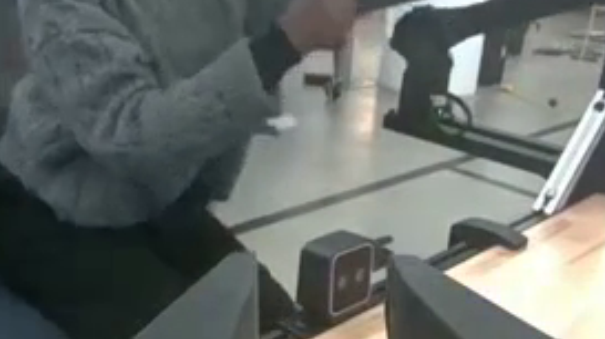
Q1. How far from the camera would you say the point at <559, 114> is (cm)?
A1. 431.4 centimeters.

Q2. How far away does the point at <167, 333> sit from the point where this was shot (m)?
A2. 0.077 meters.

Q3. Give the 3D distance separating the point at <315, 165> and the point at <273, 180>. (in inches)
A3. 12.4 inches.

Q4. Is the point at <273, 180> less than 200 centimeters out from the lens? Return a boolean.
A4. False

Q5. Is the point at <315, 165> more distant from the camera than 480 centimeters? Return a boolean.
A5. False

